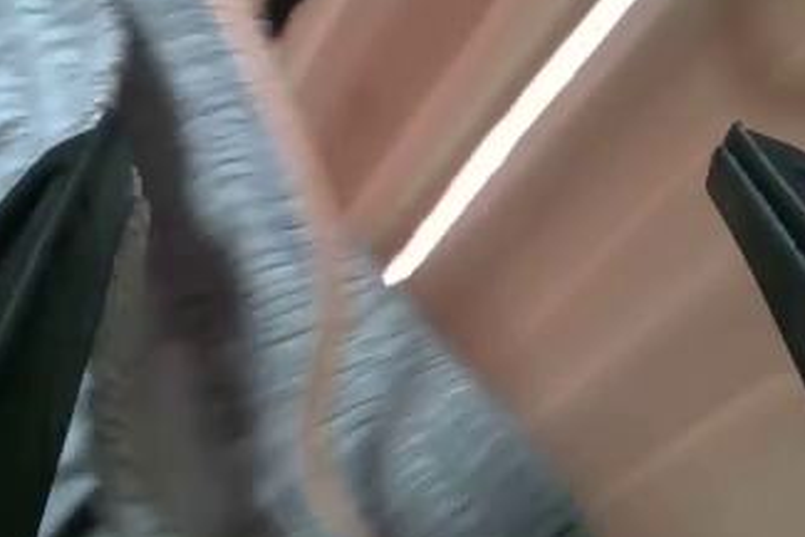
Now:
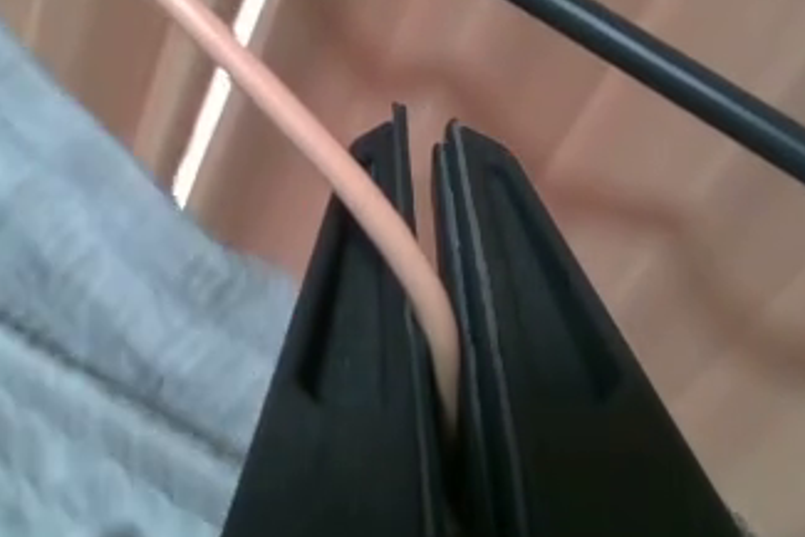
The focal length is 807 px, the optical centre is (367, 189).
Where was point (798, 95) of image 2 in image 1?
out of view
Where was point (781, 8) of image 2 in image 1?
out of view
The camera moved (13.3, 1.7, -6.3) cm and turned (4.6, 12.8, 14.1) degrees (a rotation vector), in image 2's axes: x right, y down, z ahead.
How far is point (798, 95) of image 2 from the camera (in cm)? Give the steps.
Same point in image 1: out of view, so can't triangulate
Depth ≈ 53.6 cm
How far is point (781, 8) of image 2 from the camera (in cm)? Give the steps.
Same point in image 1: out of view, so can't triangulate
Depth ≈ 52.0 cm
